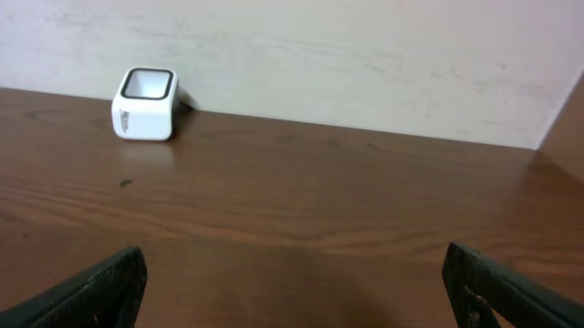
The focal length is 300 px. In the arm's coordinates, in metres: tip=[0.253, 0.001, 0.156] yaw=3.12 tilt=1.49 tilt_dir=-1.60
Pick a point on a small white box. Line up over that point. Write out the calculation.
Small white box: at (144, 104)
Going straight down, the gripper lands: below the image
Offset right in the image ≈ -0.219 m
Offset up in the image ≈ 0.370 m
Image right, in the arm's axes = (cos(yaw), sin(yaw)) = (cos(3.12), sin(3.12)) = (-1.000, 0.022)
Image up, in the arm's axes = (-sin(yaw), cos(yaw)) = (-0.022, -1.000)
Move = offset right × image right + offset up × image up = -0.219 × (-1.000, 0.022) + 0.370 × (-0.022, -1.000) = (0.211, -0.375) m
Goal = tip + move = (0.253, 0.001) + (0.211, -0.375) = (0.464, -0.374) m
Distance to move = √(0.211² + (-0.375)²) = 0.430 m
Already lined up (within 0.02 m)? 0.430 ≥ 0.02, so no
